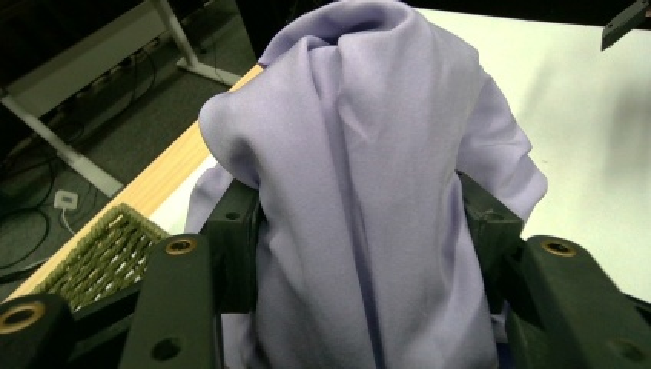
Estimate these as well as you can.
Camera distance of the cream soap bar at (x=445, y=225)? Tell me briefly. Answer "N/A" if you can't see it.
N/A
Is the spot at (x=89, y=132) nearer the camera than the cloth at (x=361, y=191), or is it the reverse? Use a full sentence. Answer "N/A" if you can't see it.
Of the spot at (x=89, y=132) and the cloth at (x=361, y=191), the one in front from the camera's view is the cloth at (x=361, y=191).
